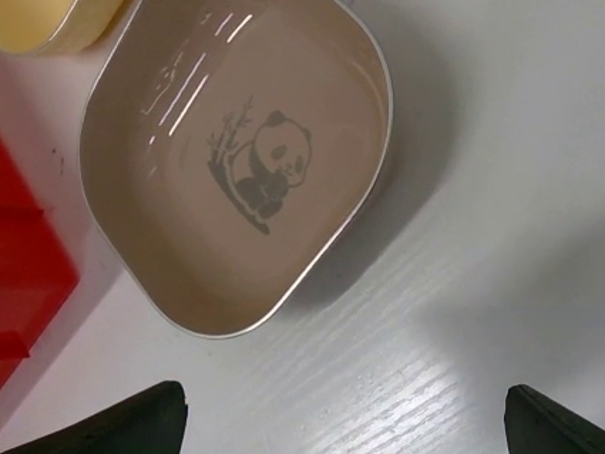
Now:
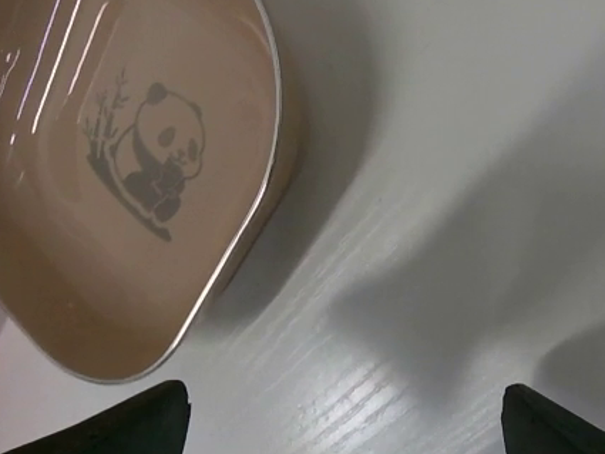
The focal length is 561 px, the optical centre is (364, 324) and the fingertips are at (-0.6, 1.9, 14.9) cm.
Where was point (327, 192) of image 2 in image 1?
[406, 207]
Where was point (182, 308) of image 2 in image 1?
[277, 289]
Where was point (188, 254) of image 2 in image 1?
[284, 246]
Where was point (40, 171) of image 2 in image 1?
[169, 168]
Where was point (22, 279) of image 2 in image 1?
[144, 251]
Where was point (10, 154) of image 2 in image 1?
[148, 152]
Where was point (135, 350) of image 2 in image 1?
[233, 316]
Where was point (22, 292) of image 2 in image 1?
[144, 260]
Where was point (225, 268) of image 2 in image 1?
[318, 262]
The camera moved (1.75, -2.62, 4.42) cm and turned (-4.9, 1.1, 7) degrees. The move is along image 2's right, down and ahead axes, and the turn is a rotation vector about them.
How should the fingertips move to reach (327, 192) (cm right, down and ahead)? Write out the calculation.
Same point in image 1: (406, 207)
Lens distortion: small
Corrected for the turn = (406, 207) rotated by (4.9, -1.1, -7) degrees = (378, 152)
Disparity in x = 378 - 327 = 51 px
Pixels from centre = 378 - 364 = 14 px
Depth = (focal length * move right - pixels from centre * move ahead) / disparity = (561 * 1.75 - 14 * 4.42) / 51 = (981.75 - 61.88) / 51 = 919.87 / 51 = 18.0 cm
Right of the camera = (x - centre x) * depth / focal length = (327 - 364) * 18.0 / 561 = -1.2 cm
Down from the camera = (y - centre y) * depth / focal length = (192 - 324) * 18.0 / 561 = -4.2 cm
Offset = (right, down, depth) - fingertips = (-1.2, -4.2, 18.0) - (-0.6, 1.9, 14.9) = (-0.6, -6.1, 3.1) cm
If I closed now, would that point be between the fingertips? no
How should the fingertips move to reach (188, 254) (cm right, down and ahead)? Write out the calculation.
Same point in image 1: (284, 246)
Lens distortion: small
Corrected for the turn = (284, 246) rotated by (4.9, -1.1, -7) degrees = (260, 207)
Disparity in x = 260 - 188 = 72 px
Pixels from centre = 260 - 364 = -104 px
Depth = (focal length * move right - pixels from centre * move ahead) / disparity = (561 * 1.75 - (-104) * 4.42) / 72 = (981.75 - (-459.68)) / 72 = 1441.43 / 72 = 20.0 cm
Right of the camera = (x - centre x) * depth / focal length = (188 - 364) * 20.0 / 561 = -6.3 cm
Down from the camera = (y - centre y) * depth / focal length = (254 - 324) * 20.0 / 561 = -2.5 cm
Offset = (right, down, depth) - fingertips = (-6.3, -2.5, 20.0) - (-0.6, 1.9, 14.9) = (-5.7, -4.4, 5.1) cm
If I closed now, would that point be between the fingertips? no
